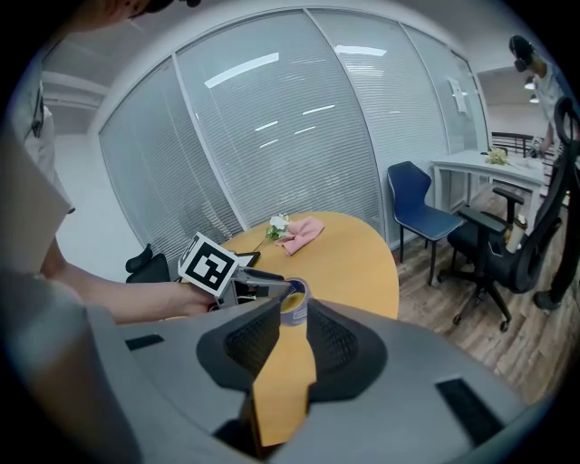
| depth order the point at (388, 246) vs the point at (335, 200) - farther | The point at (388, 246) |
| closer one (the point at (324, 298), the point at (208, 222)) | The point at (324, 298) |
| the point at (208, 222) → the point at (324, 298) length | 99 cm |
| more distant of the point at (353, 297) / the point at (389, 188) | The point at (389, 188) |
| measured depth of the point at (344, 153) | 83 cm |
